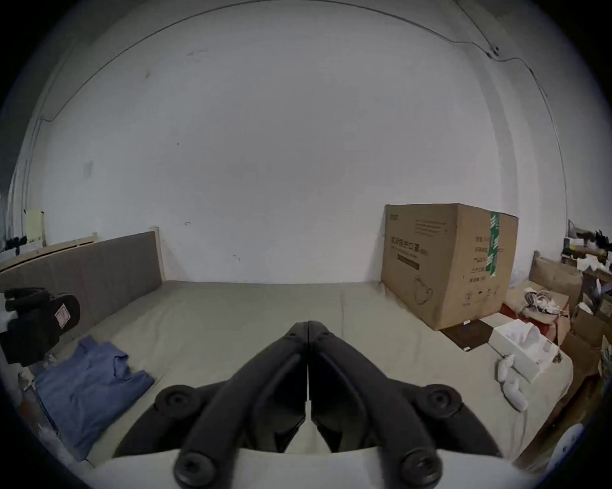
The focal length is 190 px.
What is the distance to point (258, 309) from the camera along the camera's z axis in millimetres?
789

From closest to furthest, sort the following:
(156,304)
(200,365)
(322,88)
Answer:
1. (200,365)
2. (156,304)
3. (322,88)

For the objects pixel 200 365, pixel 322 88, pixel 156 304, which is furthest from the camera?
pixel 322 88

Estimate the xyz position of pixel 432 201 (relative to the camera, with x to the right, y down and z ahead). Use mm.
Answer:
(845, -289, 1054)

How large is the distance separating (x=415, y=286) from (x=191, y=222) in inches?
51.79

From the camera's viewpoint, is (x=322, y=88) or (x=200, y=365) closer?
(x=200, y=365)

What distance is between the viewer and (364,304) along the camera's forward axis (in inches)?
33.19

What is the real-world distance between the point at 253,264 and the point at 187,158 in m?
0.819

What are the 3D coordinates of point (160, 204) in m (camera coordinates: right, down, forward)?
(-0.987, -0.279, 1.011)

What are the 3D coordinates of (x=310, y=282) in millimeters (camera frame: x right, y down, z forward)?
(29, 236, 1144)

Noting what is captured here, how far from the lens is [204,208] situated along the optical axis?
103.8 cm

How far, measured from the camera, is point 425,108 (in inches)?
36.88

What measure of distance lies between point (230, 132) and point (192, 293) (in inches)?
38.64

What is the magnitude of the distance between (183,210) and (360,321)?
3.896ft

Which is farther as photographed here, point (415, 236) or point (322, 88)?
point (322, 88)

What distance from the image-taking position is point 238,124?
0.954 m

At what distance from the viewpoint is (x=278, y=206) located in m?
1.059

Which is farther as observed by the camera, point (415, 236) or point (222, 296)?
point (222, 296)

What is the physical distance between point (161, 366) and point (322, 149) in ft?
4.079

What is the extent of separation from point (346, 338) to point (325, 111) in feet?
3.937

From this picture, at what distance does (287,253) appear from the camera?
3.631 feet

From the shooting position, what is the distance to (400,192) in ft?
3.457

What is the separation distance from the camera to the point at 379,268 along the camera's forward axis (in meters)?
1.152
